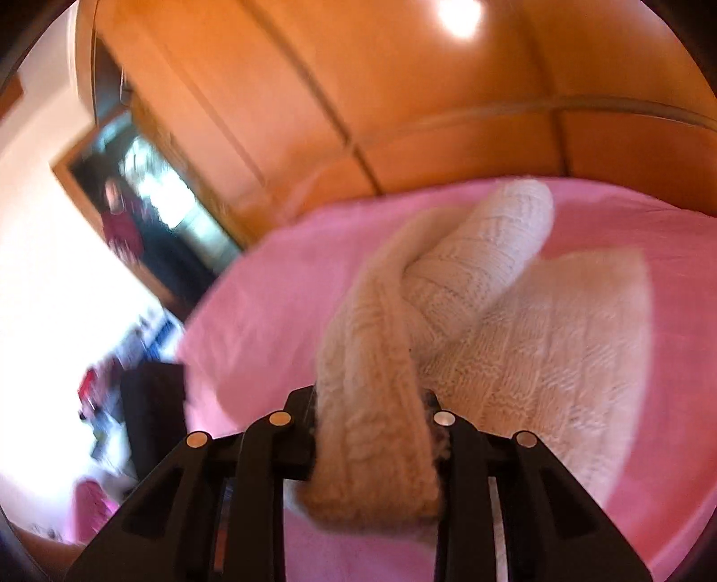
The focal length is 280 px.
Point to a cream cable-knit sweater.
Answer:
[537,349]

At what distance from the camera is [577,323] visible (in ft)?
0.57

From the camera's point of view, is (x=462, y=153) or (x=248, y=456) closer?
(x=248, y=456)

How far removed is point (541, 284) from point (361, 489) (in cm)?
24.0

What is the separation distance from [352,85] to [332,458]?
506 mm

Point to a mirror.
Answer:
(148, 215)

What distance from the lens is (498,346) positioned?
0.20 meters

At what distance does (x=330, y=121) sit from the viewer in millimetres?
454

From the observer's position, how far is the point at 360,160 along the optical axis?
498 mm

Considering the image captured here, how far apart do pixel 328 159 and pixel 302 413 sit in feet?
1.87

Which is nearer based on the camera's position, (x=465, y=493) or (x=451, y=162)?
(x=465, y=493)

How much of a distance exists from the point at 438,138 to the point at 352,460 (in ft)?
1.46

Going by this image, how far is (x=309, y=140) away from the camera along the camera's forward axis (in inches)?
20.40

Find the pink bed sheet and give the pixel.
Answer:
[269,305]

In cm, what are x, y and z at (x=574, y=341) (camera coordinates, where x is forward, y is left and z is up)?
(16.9, -18.1, -3.4)

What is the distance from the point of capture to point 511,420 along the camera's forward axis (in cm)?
15.5

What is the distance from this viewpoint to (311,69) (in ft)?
1.19

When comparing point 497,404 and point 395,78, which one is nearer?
point 497,404

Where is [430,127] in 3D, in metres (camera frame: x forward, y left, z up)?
(0.357, -0.121, 0.273)

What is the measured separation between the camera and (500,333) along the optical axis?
0.20 meters
